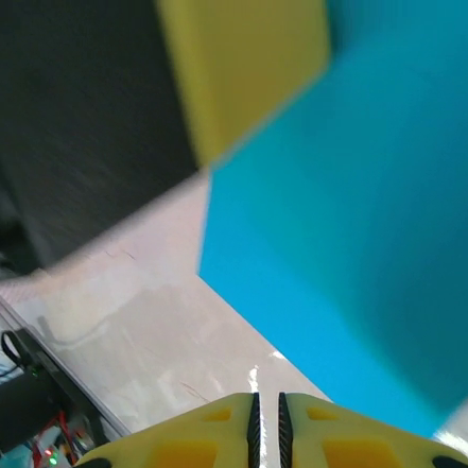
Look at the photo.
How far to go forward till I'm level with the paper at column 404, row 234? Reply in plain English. The approach-axis offset between the TCP and the paper at column 404, row 234 is 1.6 cm.
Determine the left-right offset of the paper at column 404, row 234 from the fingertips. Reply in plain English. The TCP must translate sideways to align with the paper at column 404, row 234, by 2.9 cm right.
